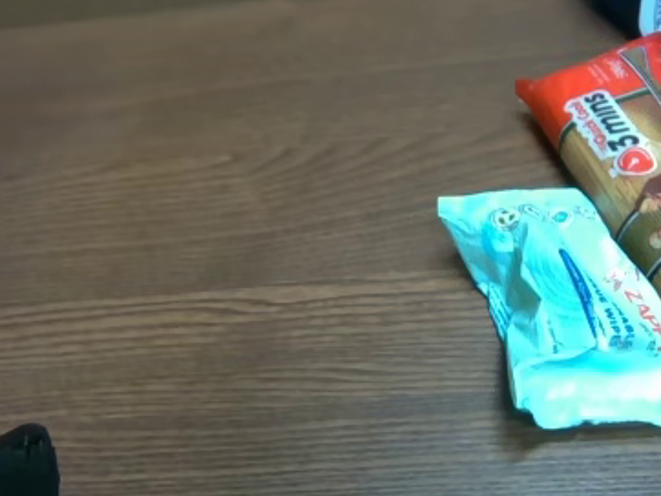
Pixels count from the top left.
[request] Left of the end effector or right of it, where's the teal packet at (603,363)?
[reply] right
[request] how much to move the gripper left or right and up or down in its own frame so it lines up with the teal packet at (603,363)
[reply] 9.8 cm to the right / 7.1 cm down
